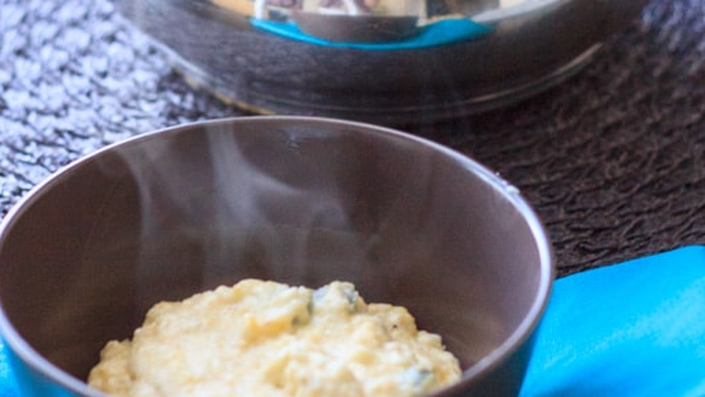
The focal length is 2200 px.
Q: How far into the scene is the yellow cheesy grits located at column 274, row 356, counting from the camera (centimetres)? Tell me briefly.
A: 50.3cm from the camera.
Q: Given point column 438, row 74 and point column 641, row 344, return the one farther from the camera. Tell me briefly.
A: Point column 438, row 74, by depth.
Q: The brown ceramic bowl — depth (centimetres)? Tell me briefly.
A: The camera is 57.0cm from the brown ceramic bowl.
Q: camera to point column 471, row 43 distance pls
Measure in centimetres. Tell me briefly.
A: It's 61.9cm away.
